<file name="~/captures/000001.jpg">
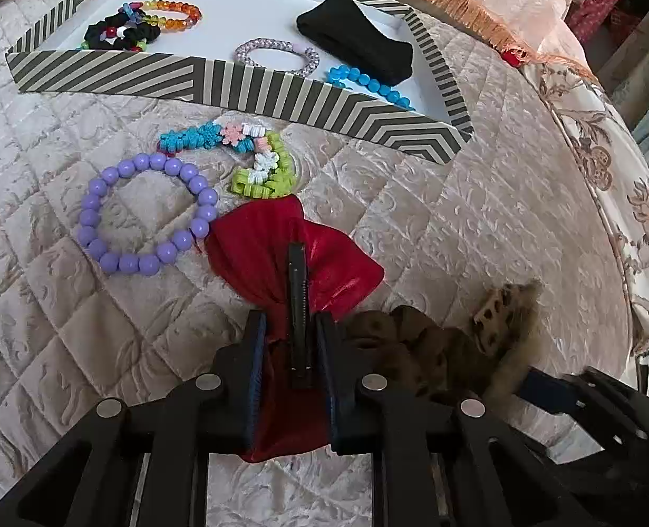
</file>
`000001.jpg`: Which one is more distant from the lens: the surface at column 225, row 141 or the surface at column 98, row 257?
surface at column 225, row 141
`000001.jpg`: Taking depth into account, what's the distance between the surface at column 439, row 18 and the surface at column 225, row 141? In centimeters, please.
51.7
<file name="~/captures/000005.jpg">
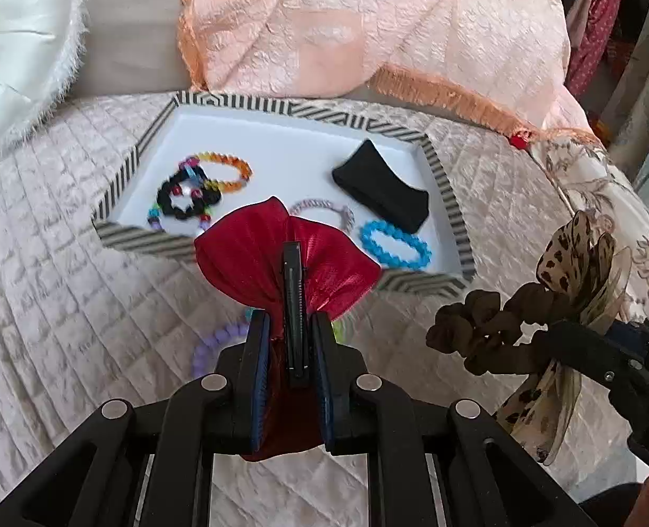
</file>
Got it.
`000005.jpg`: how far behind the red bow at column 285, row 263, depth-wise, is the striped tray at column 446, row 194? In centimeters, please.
22.0
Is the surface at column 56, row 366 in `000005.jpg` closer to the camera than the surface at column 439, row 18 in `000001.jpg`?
yes
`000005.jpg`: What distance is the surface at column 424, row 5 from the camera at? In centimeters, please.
35.9
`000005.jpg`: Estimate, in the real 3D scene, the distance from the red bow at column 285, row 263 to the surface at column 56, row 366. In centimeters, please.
20.3
